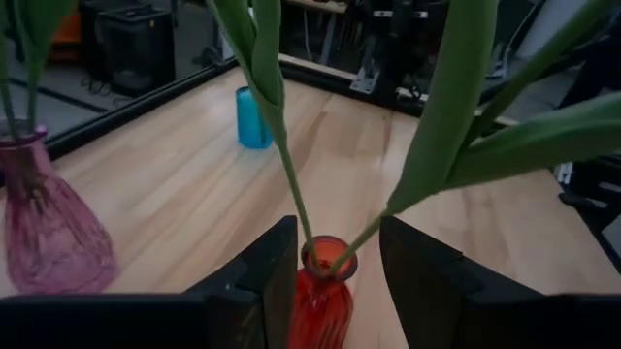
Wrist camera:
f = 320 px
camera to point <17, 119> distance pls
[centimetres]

19.8 cm

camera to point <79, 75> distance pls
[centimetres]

230.1 cm

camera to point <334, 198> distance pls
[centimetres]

42.9 cm

